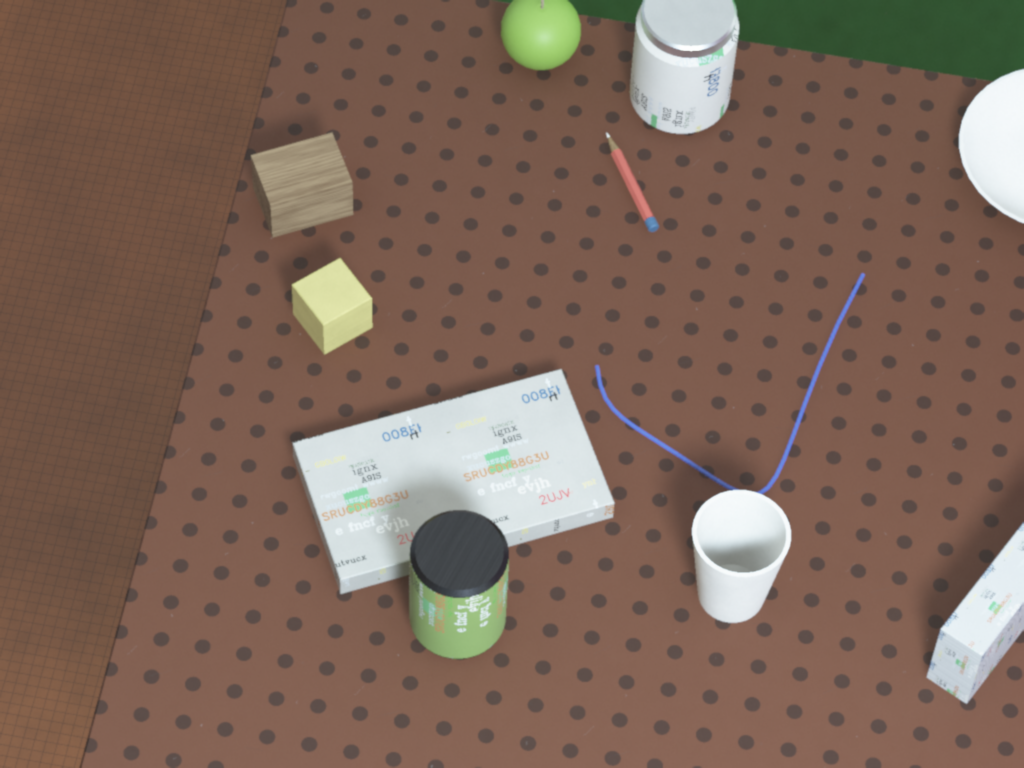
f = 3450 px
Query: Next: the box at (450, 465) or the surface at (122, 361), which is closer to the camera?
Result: The box at (450, 465).
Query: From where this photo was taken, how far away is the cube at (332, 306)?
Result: Roughly 2.75 m.
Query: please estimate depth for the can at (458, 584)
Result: Roughly 2.55 m.
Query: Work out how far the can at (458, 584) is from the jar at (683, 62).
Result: Roughly 0.52 m.
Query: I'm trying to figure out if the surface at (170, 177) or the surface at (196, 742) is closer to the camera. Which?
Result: The surface at (196, 742).
